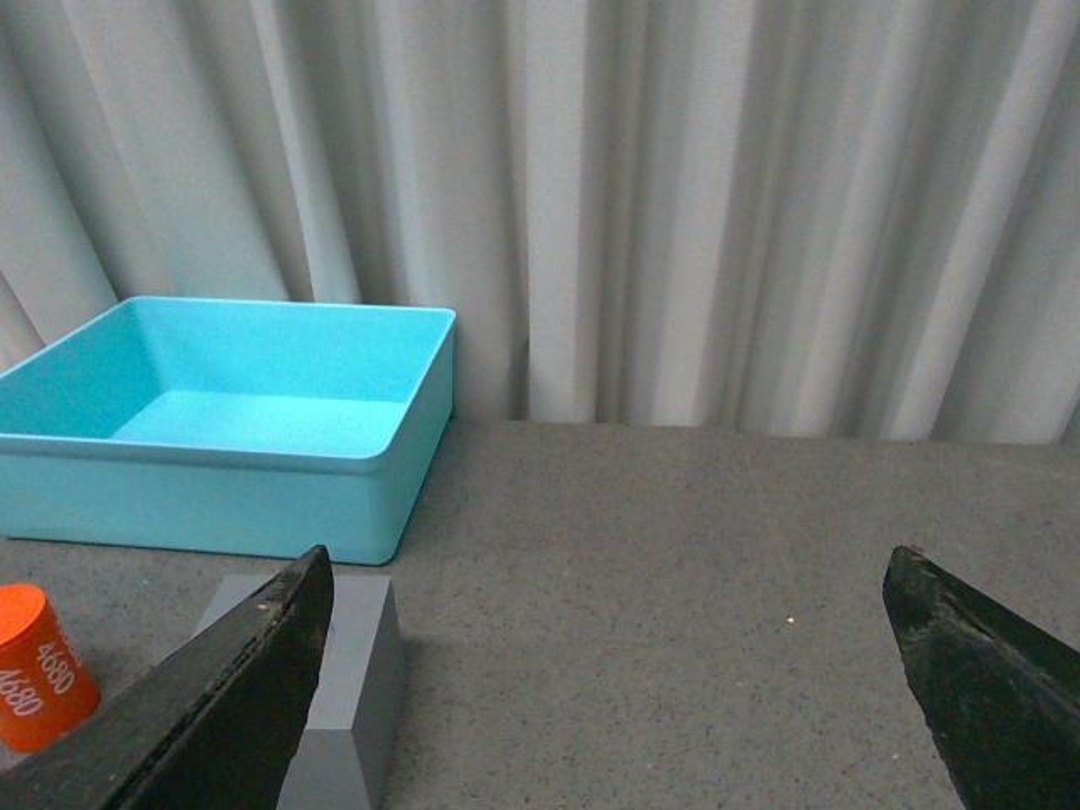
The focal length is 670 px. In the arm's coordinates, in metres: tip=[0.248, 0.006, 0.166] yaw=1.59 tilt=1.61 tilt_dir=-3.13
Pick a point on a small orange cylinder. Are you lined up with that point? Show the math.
Small orange cylinder: at (46, 687)
Where the gripper would land if lowered straight down: below the image
Offset right in the image ≈ -0.268 m
Offset up in the image ≈ 0.160 m
Image right, in the arm's axes = (cos(yaw), sin(yaw)) = (cos(1.59), sin(1.59)) = (-0.019, 1.000)
Image up, in the arm's axes = (-sin(yaw), cos(yaw)) = (-1.000, -0.019)
Move = offset right * image right + offset up * image up = -0.268 * (-0.019, 1.000) + 0.160 * (-1.000, -0.019) = (-0.155, -0.271) m
Goal = tip + move = (0.248, 0.006) + (-0.155, -0.271) = (0.093, -0.265) m
Distance to move = sqrt((-0.155)^2 + (-0.271)^2) = 0.312 m
Lined up (within 0.02 m)? 0.312 >= 0.02, so no
